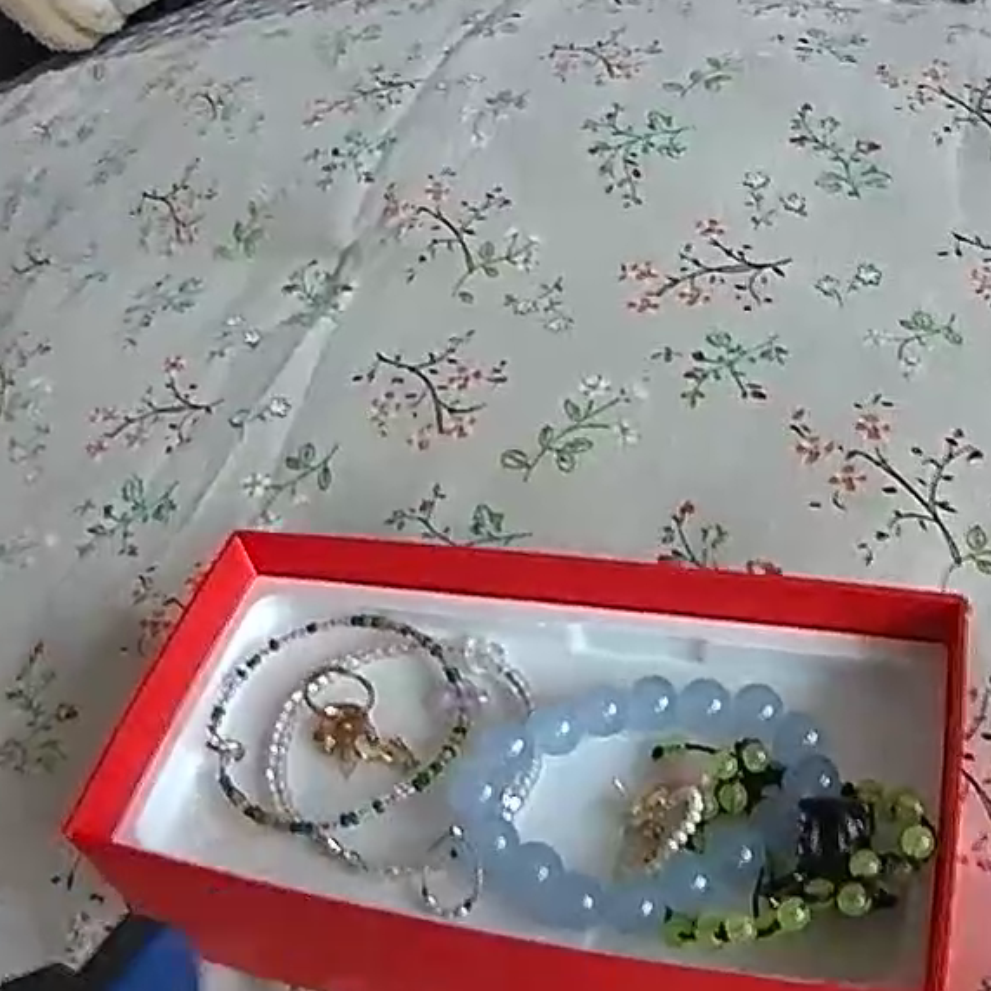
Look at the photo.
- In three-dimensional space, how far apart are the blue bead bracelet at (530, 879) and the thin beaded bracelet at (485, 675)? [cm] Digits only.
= 5.8
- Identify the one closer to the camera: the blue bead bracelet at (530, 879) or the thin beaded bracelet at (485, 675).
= blue bead bracelet
